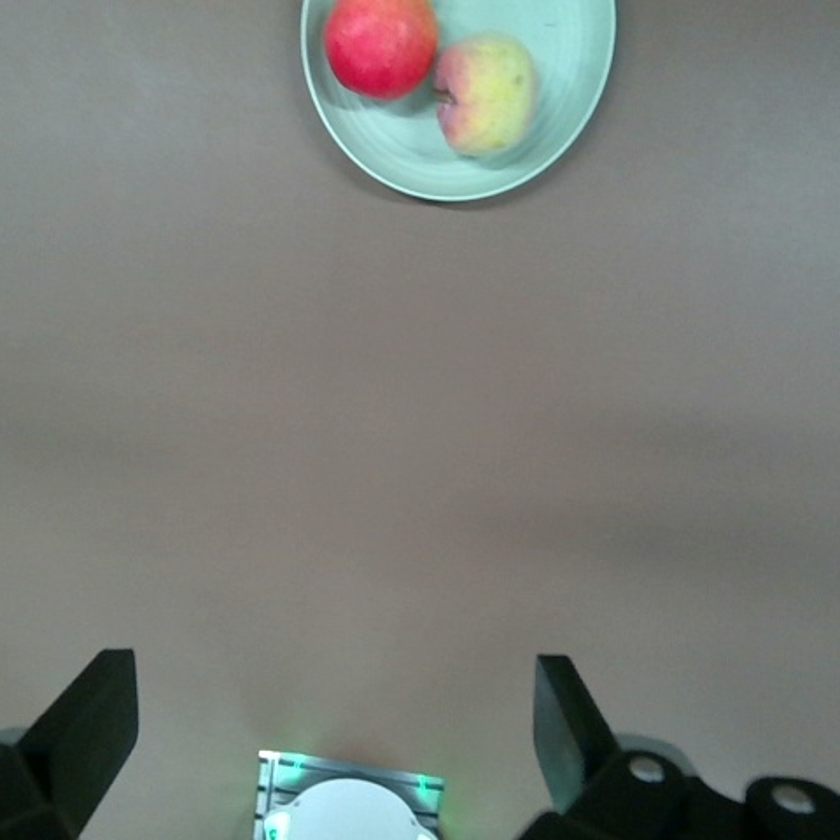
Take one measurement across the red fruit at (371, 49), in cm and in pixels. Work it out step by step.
Real span ≈ 7.6 cm
Edges: (326, 49), (434, 49)
Span in pixels = 434 - 326 = 108 px
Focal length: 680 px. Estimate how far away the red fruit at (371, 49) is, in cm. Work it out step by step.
Depth = focal length * real span / span in pixels = 680 * 7.6 / 108 = 47.9 cm
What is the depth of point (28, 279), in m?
0.59
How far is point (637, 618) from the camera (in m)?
0.64
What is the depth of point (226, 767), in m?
0.73
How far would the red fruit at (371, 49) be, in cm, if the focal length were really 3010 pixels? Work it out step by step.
Depth = focal length * real span / span in pixels = 3010 * 7.6 / 108 = 211.8 cm
